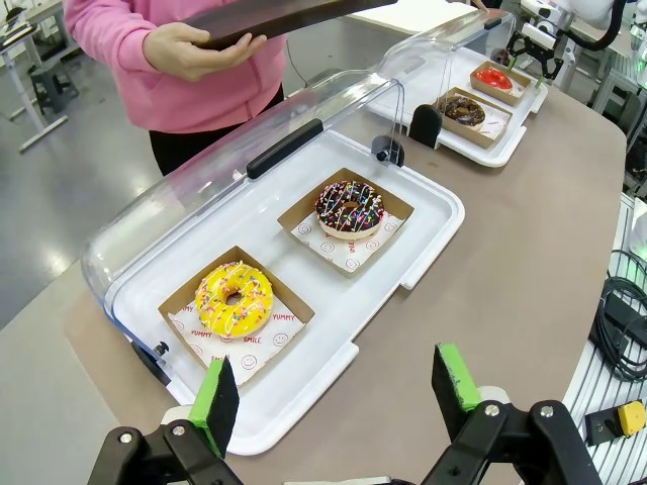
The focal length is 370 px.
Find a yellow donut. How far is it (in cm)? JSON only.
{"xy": [241, 318], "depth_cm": 40.1}
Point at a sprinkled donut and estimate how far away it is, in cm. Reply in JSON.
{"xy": [349, 207], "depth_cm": 48.5}
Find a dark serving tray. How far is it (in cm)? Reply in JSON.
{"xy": [304, 14], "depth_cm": 41.9}
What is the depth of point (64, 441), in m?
1.005
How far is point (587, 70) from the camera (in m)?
2.868
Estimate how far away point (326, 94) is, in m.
0.399
